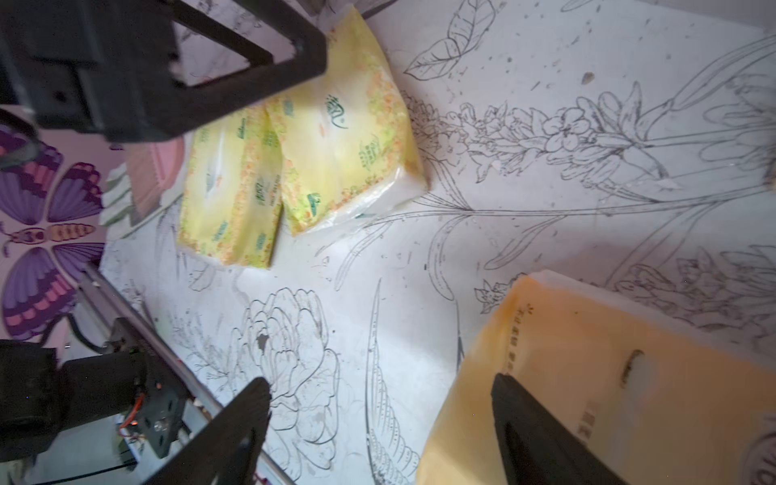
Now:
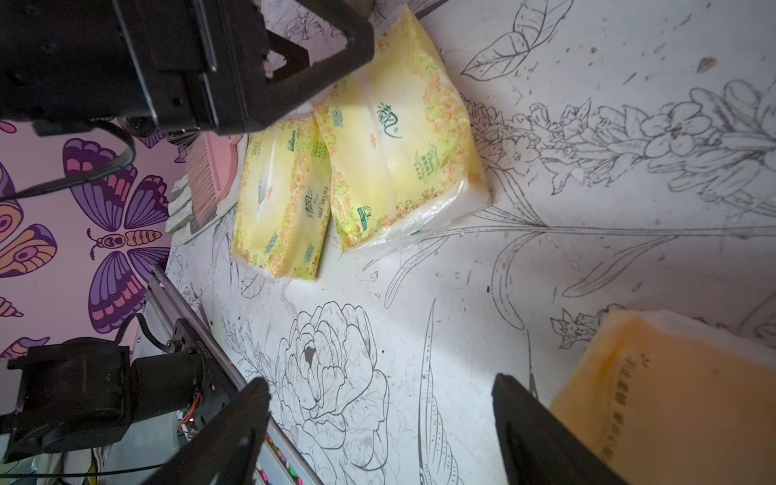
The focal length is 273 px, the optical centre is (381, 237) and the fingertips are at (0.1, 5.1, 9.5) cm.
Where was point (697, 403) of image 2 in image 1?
[563, 337]
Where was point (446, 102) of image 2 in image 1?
[386, 97]
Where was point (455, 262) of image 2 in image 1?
[398, 244]
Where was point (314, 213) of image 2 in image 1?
[265, 201]
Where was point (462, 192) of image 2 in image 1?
[399, 178]
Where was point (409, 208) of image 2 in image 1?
[354, 194]
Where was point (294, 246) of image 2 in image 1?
[245, 234]
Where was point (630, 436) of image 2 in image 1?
[519, 369]
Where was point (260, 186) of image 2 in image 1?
[209, 174]
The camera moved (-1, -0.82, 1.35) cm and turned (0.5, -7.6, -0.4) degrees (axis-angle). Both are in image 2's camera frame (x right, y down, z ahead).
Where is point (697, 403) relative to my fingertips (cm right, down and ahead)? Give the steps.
Match in image 1: (563, 337)
Lens distortion: small
Corrected for the turn = (563, 337) rotated by (-0.5, 7.6, 0.4) degrees = (621, 352)
Parallax in x = 621 - 697 = -76 px
Pixels from centre = 621 - 381 = 240 px
Depth = (focal length * move right - pixels from centre * move ahead) / parallax = (273 * (-1) - 240 * 1.35) / (-76) = (-273 - 324) / (-76) = -597 / (-76) = 7.9 cm
Right of the camera ~ 9.2 cm
Down from the camera ~ 4.5 cm
Offset = (right, down, depth) - fingertips = (9.2, 4.5, 7.9) - (0.1, 5.1, 9.5) = (9.1, -0.6, -1.6) cm
Between the fingers? no
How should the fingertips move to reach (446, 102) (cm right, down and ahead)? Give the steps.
Match in image 1: (386, 97)
Lens distortion: small
Corrected for the turn = (386, 97) rotated by (-0.5, 7.6, 0.4) degrees = (423, 99)
Parallax in x = 423 - 446 = -23 px
Pixels from centre = 423 - 381 = 42 px
Depth = (focal length * move right - pixels from centre * move ahead) / parallax = (273 * (-1) - 42 * 1.35) / (-23) = (-273 - 56.7) / (-23) = -329.7 / (-23) = 14.3 cm
Right of the camera ~ 3.4 cm
Down from the camera ~ -6.6 cm
Offset = (right, down, depth) - fingertips = (3.4, -6.6, 14.3) - (0.1, 5.1, 9.5) = (3.3, -11.7, 4.8) cm
Between the fingers? no
